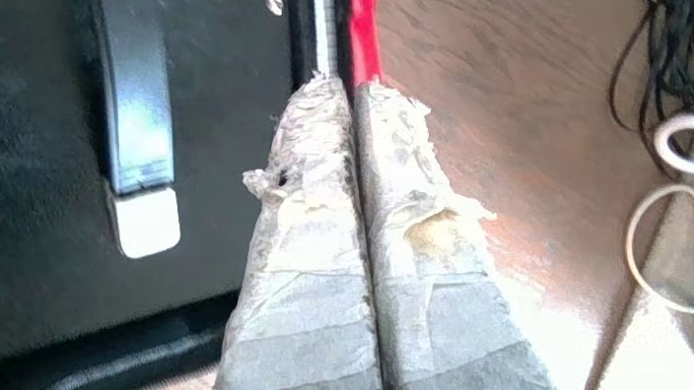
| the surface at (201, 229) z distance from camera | 28cm. |
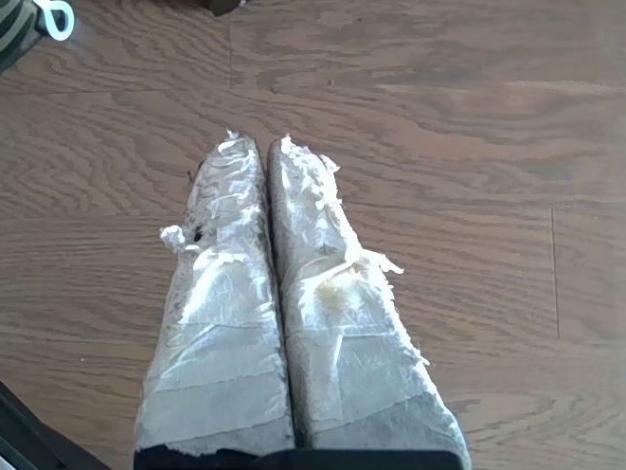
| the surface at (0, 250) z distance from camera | 59cm. |
